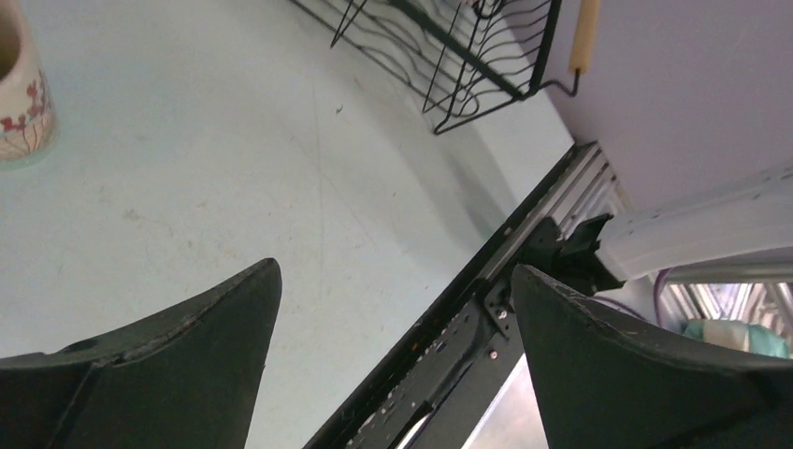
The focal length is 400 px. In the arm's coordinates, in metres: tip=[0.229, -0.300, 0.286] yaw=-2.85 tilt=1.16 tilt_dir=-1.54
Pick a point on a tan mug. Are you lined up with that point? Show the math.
Tan mug: pixel (28, 123)
Spot straight below the gripper: (247, 295)
Gap right in the image ≈ -0.158 m
Gap up in the image ≈ 0.105 m
Image right, in the arm's axes = (cos(yaw), sin(yaw)) = (cos(-2.85), sin(-2.85)) = (-0.958, -0.287)
Image up, in the arm's axes = (-sin(yaw), cos(yaw)) = (0.287, -0.958)
Move = gap right × image right + gap up × image up = -0.158 × (-0.958, -0.287) + 0.105 × (0.287, -0.958) = (0.181, -0.055) m
New position = tip + move = (0.229, -0.300) + (0.181, -0.055) = (0.410, -0.355) m
Distance to move = √(0.181² + (-0.055)²) = 0.189 m
Lined up (within 0.02 m)? 0.189 ≥ 0.02, so no
